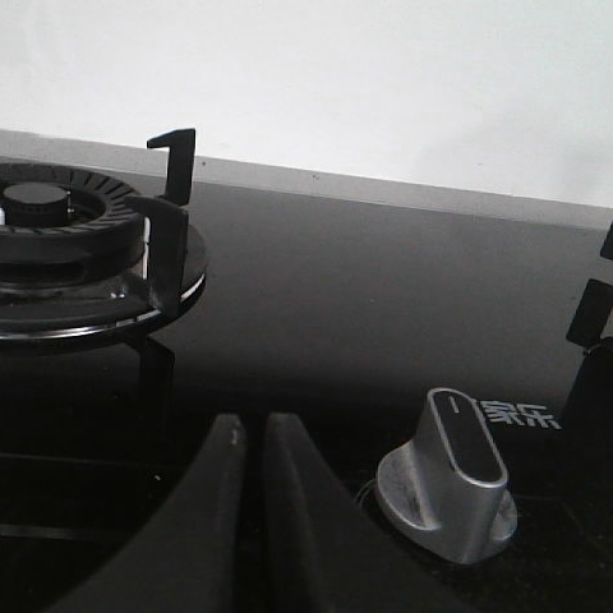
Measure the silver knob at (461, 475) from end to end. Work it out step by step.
True size: about 3.8 cm
Edge pixels: (416, 543), (490, 434)
Apparent size = sqrt((490 - 416)^2 + (543 - 434)^2) = 132 px
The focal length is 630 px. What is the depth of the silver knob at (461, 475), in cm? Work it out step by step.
Depth = focal length * true size / apparent size = 630 * 3.8 / 132 = 18.1 cm
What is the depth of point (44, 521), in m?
0.182
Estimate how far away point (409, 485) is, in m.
0.193
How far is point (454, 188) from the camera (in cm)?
60.1
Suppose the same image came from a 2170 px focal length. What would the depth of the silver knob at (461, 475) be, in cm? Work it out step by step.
Depth = focal length * true size / apparent size = 2170 * 3.8 / 132 = 62.5 cm
